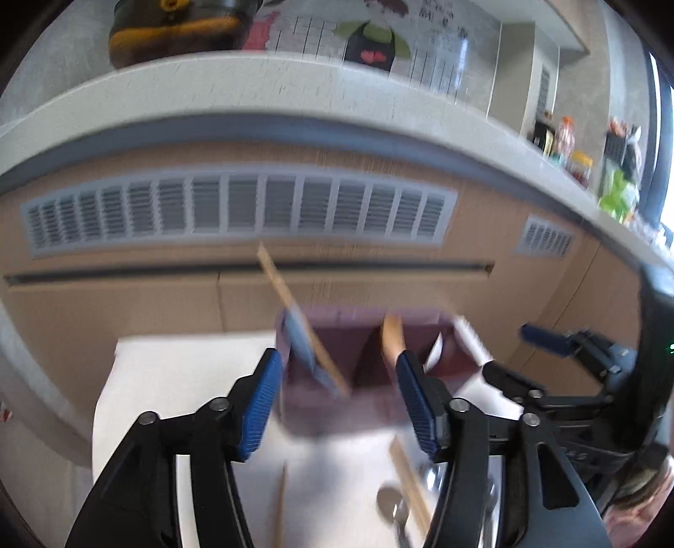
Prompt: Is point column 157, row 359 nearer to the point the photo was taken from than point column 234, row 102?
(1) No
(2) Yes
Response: 1

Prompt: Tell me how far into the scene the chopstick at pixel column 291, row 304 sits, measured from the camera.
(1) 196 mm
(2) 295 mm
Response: 1

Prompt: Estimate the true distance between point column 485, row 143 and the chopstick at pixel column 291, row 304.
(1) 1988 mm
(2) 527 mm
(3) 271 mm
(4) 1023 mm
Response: 3

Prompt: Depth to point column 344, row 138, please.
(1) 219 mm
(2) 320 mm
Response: 1

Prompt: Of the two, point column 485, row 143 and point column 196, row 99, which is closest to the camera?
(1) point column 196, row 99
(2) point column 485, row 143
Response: 1

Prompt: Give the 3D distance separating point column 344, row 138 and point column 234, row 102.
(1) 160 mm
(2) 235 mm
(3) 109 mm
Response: 3

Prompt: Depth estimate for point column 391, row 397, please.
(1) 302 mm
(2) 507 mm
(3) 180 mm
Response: 3

